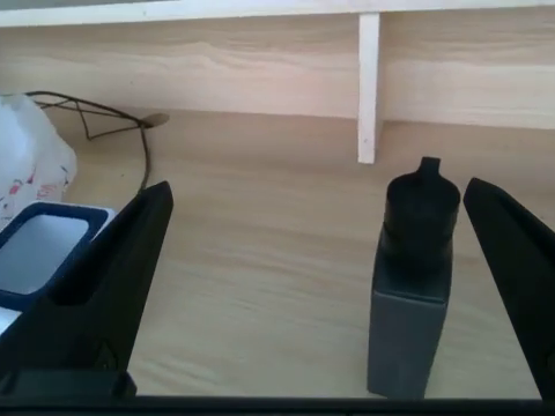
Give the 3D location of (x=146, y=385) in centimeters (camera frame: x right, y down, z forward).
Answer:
(-8.9, 12.0, 25.8)

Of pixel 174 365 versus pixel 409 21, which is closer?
pixel 174 365

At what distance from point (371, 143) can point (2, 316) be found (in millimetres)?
338

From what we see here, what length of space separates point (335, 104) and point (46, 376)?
18.29 inches

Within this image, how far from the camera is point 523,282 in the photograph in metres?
0.088

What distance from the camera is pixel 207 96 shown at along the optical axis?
0.557 m

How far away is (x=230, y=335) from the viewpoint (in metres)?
0.275

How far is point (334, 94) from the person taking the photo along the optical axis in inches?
18.75

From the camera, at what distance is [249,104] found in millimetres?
538

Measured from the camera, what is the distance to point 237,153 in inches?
18.43

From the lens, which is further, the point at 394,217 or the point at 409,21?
the point at 409,21

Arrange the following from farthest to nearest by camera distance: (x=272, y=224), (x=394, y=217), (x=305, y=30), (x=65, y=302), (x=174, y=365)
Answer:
1. (x=305, y=30)
2. (x=272, y=224)
3. (x=174, y=365)
4. (x=394, y=217)
5. (x=65, y=302)

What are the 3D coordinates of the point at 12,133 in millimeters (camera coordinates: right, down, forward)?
(-272, -77, 398)

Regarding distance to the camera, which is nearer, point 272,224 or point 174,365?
point 174,365

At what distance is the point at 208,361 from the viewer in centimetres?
26.3

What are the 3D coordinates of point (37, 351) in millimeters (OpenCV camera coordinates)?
(-42, 25, 68)

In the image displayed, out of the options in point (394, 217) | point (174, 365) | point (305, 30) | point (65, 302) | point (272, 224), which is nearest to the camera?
point (65, 302)

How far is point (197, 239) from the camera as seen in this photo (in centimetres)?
36.0

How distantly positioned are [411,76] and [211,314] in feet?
1.103

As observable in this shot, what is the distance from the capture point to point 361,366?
242 millimetres

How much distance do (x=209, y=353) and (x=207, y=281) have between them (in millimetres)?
66

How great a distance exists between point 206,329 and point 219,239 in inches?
3.72

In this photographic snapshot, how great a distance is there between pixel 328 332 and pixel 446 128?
29.5 centimetres
